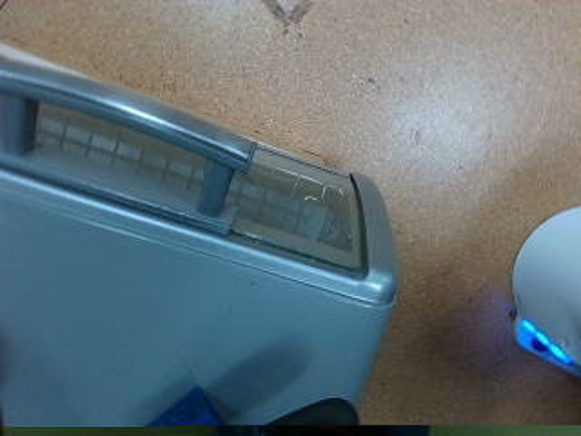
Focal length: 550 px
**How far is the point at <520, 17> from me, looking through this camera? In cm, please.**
50.1 cm.

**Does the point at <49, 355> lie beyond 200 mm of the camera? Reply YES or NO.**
YES.

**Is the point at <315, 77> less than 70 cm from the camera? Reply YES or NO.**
YES.

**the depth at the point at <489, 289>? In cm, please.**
55.4 cm.

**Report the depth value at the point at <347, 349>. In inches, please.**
11.9 in.

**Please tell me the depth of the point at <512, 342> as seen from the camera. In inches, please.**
22.3 in.

